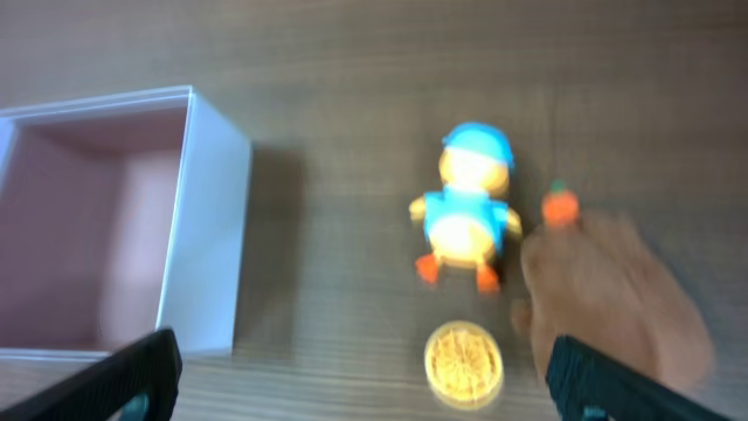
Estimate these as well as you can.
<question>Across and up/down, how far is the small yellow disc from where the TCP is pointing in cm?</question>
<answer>Right 6.2 centimeters, then down 12.5 centimeters</answer>
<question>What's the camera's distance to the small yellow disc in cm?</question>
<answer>25.6 centimeters</answer>
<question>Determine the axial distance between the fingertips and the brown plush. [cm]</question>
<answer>9.2 centimeters</answer>
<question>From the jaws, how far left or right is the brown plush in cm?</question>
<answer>Right 12.7 centimeters</answer>
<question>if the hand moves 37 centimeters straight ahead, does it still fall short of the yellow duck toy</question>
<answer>No</answer>
